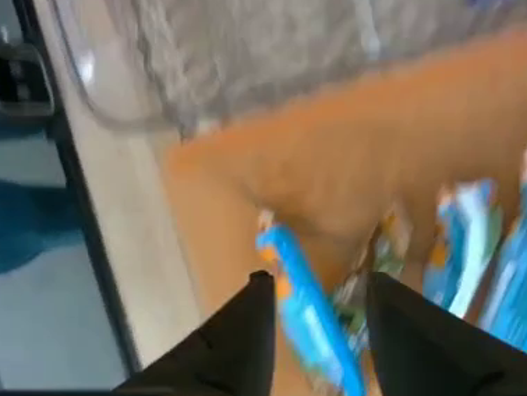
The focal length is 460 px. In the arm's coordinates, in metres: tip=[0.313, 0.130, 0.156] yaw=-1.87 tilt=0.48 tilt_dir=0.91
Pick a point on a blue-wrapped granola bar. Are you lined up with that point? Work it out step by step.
Blue-wrapped granola bar: pixel (314, 320)
Going straight down, the gripper lands at: (431, 202)
Offset right in the picture ≈ -0.051 m
Offset up in the picture ≈ -0.062 m
Picture right, in the arm's axes = (cos(yaw), sin(yaw)) = (cos(-1.87), sin(-1.87)) = (-0.295, -0.956)
Picture up, in the arm's axes = (-sin(yaw), cos(yaw)) = (0.956, -0.295)
Move = offset right × picture right + offset up × picture up = -0.051 × (-0.295, -0.956) + (-0.062) × (0.956, -0.295) = (-0.044, 0.067) m
New position = tip + move = (0.313, 0.130) + (-0.044, 0.067) = (0.269, 0.197) m
Distance to move = √((-0.044)² + 0.067²) = 0.080 m
Lined up (within 0.02 m)? 0.080 ≥ 0.02, so no
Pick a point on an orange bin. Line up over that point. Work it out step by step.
Orange bin: pixel (260, 180)
Going straight down, the gripper lands at: (431, 202)
Offset right in the picture ≈ -0.104 m
Offset up in the picture ≈ 0.007 m
Picture right, in the arm's axes = (cos(yaw), sin(yaw)) = (cos(-1.87), sin(-1.87)) = (-0.295, -0.956)
Picture up, in the arm's axes = (-sin(yaw), cos(yaw)) = (0.956, -0.295)
Move = offset right × picture right + offset up × picture up = -0.104 × (-0.295, -0.956) + 0.007 × (0.956, -0.295) = (0.037, 0.097) m
New position = tip + move = (0.313, 0.130) + (0.037, 0.097) = (0.350, 0.227) m
Distance to move = √(0.037² + 0.097²) = 0.104 m
Already lined up (within 0.02 m)? 0.104 ≥ 0.02, so no
